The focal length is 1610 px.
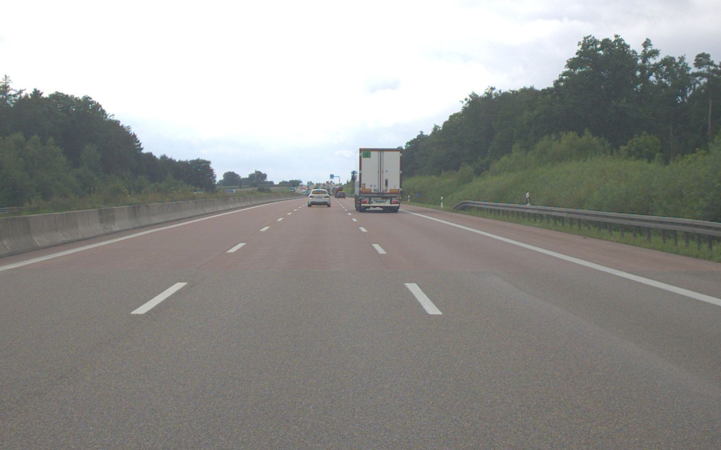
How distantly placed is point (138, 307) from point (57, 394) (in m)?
7.92

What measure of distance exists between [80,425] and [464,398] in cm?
291

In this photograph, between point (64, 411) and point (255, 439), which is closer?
point (255, 439)

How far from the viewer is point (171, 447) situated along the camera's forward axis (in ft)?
30.8

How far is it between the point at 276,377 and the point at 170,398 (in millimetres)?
1445

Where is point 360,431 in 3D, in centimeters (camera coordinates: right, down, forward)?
(0, 129, 1012)

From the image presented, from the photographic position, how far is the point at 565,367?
1367cm

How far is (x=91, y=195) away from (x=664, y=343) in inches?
1339

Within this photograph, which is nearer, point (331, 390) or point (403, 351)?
point (331, 390)

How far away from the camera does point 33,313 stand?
61.9 ft

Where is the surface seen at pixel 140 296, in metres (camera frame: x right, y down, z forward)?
(-2.98, 0.97, 21.77)

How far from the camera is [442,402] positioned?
1148 centimetres

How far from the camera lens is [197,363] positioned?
13917mm

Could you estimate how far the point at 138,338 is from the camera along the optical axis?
631 inches

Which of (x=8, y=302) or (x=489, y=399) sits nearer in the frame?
(x=489, y=399)

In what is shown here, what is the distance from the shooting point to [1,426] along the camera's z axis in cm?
1015

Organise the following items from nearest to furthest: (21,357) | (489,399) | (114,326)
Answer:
(489,399) < (21,357) < (114,326)

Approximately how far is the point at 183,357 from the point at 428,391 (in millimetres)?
3146

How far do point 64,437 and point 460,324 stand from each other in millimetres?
8433

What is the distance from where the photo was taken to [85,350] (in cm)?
1478

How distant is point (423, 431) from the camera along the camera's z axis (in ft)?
33.4

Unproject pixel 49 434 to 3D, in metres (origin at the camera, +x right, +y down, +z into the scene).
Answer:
(-1.90, 1.27, 9.82)

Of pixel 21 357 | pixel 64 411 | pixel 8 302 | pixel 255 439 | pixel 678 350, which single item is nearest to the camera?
pixel 255 439
